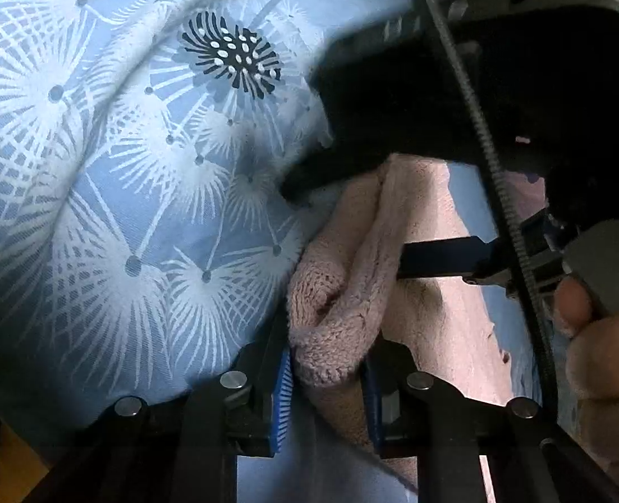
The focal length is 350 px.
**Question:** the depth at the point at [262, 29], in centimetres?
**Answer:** 13.0 cm

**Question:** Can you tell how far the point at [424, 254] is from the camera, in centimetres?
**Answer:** 15.0 cm

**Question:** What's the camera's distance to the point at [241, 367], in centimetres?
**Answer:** 8.6 cm

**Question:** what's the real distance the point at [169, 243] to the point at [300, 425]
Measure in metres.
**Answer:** 0.076 m

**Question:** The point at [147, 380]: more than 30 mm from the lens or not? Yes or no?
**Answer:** yes

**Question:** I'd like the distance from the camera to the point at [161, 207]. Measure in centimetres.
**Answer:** 7.9 cm

